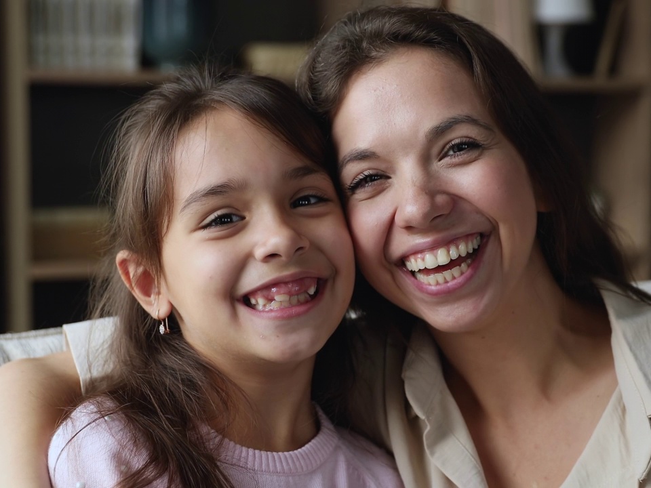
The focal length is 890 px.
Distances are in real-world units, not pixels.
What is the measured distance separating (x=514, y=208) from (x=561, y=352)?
0.98 feet

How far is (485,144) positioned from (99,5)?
196 centimetres

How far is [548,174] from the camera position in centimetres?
145

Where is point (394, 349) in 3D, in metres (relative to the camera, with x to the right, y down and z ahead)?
(0.12, 0.19, 1.58)

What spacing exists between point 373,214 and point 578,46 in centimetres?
224

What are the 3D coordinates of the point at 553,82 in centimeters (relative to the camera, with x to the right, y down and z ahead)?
(81, -58, 315)

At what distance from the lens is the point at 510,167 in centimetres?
135

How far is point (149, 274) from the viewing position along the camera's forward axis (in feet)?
4.57

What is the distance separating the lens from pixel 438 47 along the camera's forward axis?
4.55 ft

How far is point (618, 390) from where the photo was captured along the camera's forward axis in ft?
4.52

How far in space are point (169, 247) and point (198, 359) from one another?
18 centimetres

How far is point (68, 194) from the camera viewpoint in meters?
3.31

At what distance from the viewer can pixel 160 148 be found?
1345 mm

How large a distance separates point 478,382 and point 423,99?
507 millimetres

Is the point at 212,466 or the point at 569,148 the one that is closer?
the point at 212,466

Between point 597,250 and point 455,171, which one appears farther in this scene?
point 597,250

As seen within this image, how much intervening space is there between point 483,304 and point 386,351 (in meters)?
0.29

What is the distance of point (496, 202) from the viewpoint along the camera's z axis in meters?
1.32

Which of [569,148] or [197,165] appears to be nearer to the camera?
[197,165]

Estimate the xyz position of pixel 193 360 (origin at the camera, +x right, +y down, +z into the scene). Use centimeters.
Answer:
(-20, 18, 137)

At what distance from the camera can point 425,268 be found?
1.34 m
